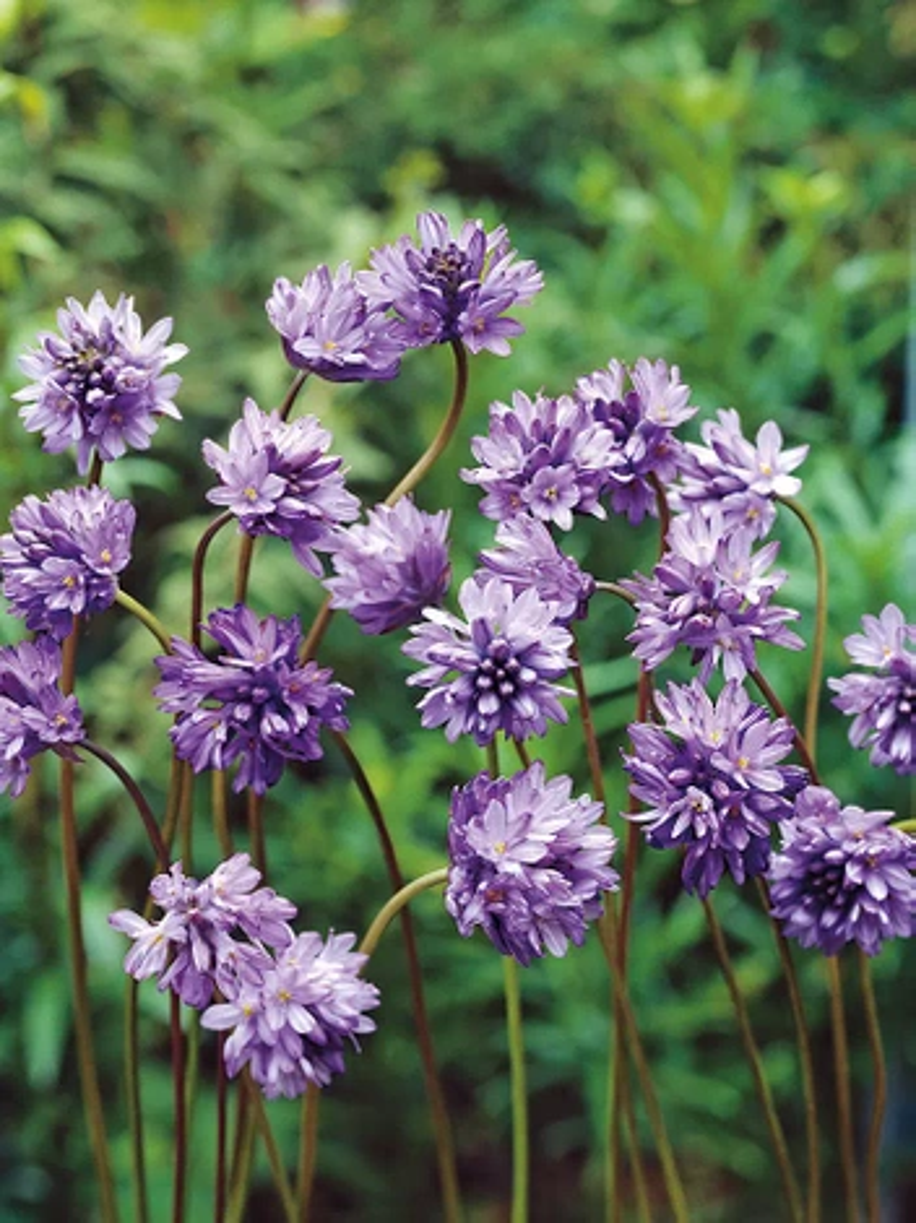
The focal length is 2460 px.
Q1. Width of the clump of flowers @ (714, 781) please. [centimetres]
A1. 3.7 centimeters

